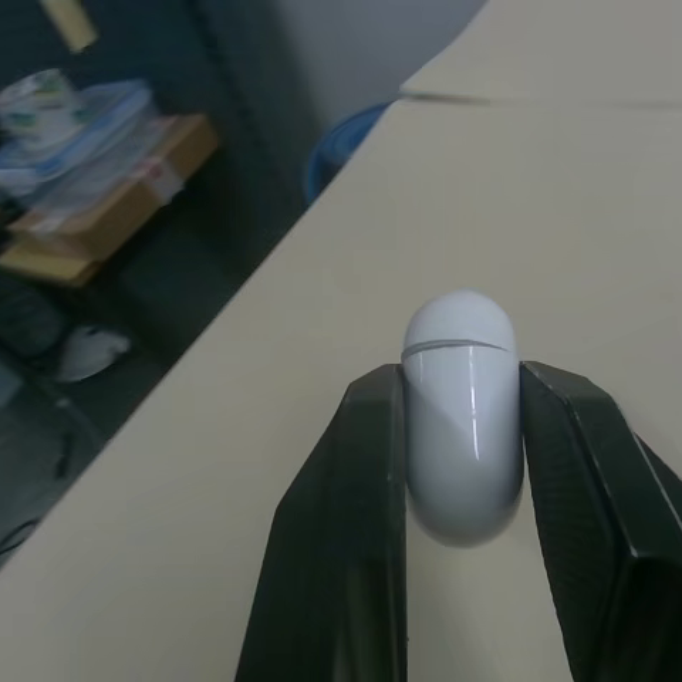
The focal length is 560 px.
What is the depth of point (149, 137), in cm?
81.3
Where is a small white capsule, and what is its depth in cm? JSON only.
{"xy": [465, 426], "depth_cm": 8.5}
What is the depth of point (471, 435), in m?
0.084
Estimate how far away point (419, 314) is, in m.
0.096
